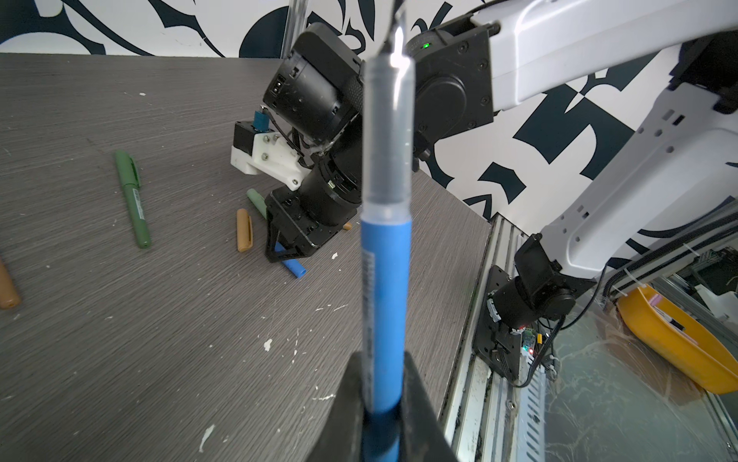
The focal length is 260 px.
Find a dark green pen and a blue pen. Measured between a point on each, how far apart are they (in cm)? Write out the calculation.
Dark green pen: pixel (124, 161), depth ~ 30.6 cm
Blue pen: pixel (390, 68), depth ~ 5.0 cm
Difference in the image plane ~ 30.8 cm
Depth difference = 30.6 - 5.0 = 25.6 cm
Straight-line distance = sqrt(difference in the image plane**2 + depth difference**2) = sqrt(30.8**2 + 25.6**2) = 40.0 cm
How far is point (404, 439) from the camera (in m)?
0.06
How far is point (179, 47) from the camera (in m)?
0.54
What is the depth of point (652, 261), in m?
0.56
